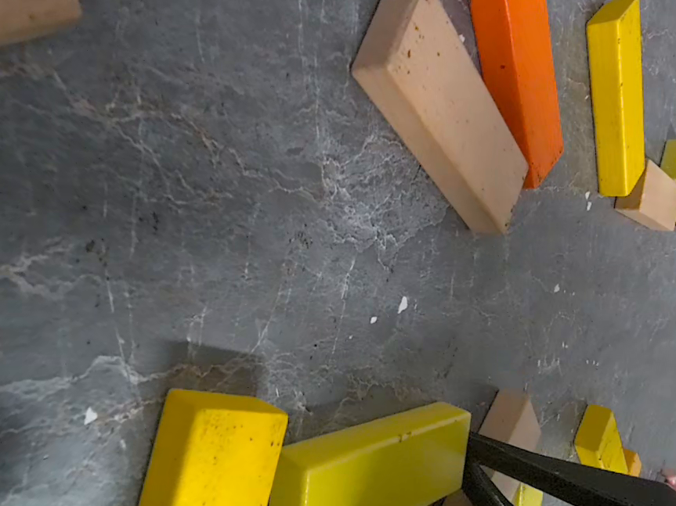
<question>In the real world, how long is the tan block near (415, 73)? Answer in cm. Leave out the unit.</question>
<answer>8.8</answer>
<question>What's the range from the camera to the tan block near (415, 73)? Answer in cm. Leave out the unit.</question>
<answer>14.7</answer>
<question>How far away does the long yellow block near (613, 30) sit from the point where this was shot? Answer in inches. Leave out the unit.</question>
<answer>9.7</answer>
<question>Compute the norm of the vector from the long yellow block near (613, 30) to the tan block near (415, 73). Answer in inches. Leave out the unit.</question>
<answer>6.4</answer>
